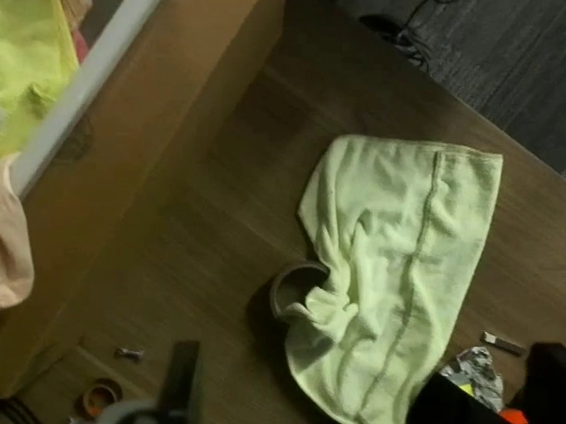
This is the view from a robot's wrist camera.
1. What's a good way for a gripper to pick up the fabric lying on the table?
Pinch a raised fold and lift slowly, so the round object touching it isn't dragged along.
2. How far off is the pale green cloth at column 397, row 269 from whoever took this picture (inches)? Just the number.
30.9
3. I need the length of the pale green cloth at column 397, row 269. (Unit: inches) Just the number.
14.4
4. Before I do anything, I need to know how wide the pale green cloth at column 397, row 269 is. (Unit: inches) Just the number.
7.8
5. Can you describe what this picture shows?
A pale green cloth lies partly crumpled on a brown wood-look surface next to a round object, with a container of other fabrics at the left and some small items near the bottom.
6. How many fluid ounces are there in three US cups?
Three US cups make 24 US fluid ounces.
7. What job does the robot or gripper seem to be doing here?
It seems to be moving or tidying cloths, perhaps between the table and the container, though one photo can't confirm it.
